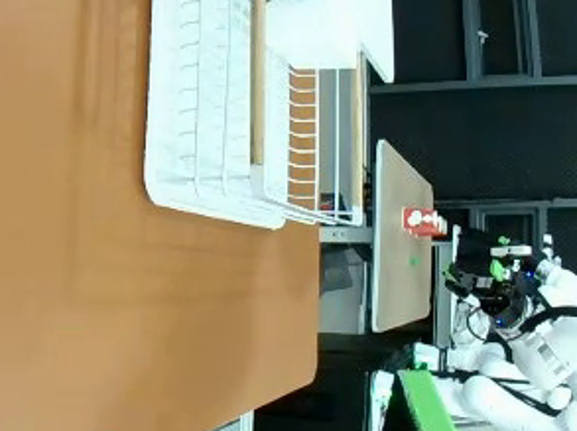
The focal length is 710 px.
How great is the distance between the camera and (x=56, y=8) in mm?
587

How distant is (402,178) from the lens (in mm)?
2512

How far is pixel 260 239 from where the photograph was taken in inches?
41.49

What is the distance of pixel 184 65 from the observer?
2.609ft

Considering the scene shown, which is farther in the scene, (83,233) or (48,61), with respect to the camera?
(83,233)

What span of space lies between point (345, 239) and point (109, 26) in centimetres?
165.5

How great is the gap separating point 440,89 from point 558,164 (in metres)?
1.059

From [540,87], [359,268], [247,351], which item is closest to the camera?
[247,351]

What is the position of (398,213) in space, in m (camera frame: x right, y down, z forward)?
(0.383, -0.006, 2.452)

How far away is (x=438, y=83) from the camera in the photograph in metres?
5.326

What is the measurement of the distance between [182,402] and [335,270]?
6.439 ft

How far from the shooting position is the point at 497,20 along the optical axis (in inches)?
203.00

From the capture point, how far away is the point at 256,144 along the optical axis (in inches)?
26.75

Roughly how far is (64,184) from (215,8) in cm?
37.9

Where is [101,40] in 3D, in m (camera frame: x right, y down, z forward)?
(-0.177, -0.168, 0.653)

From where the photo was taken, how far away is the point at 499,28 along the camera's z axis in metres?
5.156

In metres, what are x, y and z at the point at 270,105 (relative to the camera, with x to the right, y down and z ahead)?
(-0.025, -0.165, 1.062)

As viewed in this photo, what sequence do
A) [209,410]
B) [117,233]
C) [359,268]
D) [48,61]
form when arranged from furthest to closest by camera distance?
[359,268] → [209,410] → [117,233] → [48,61]

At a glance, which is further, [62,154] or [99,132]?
[99,132]

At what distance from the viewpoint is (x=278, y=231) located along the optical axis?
1.116m

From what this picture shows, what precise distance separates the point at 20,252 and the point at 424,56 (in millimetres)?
5158

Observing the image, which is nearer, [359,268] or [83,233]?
[83,233]

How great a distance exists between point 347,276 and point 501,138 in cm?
285.3
